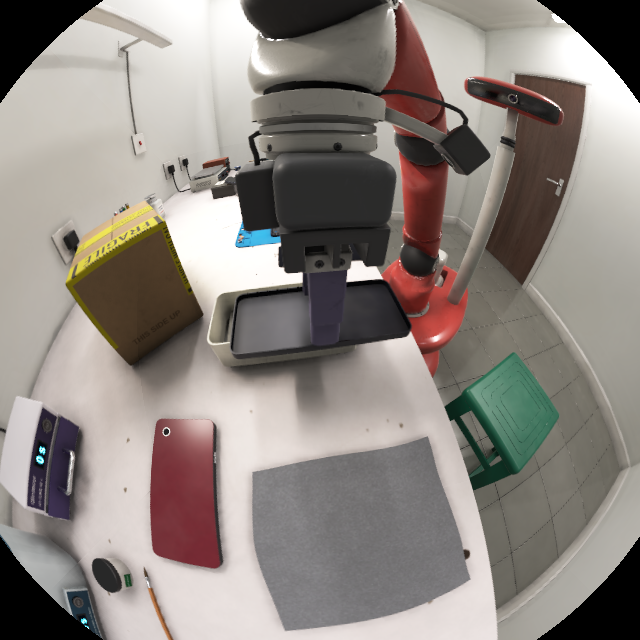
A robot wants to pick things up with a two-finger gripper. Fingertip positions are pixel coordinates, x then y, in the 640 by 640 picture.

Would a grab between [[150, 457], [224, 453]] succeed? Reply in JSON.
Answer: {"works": true}

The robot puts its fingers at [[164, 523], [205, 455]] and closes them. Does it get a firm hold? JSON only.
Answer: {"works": false, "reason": "too_narrow"}

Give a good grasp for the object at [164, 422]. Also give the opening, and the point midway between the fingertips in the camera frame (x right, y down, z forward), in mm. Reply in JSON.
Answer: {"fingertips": [[148, 484], [226, 494]], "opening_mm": 90, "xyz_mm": [-128, 160, 150]}

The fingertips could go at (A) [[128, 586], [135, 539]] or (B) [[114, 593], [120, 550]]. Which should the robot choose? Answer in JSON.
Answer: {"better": "B", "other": "finger_hits_object"}

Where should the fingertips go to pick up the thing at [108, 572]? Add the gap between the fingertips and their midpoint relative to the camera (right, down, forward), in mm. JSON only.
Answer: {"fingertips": [[106, 548], [130, 598]], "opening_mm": 61, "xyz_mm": [-203, 255, 58]}

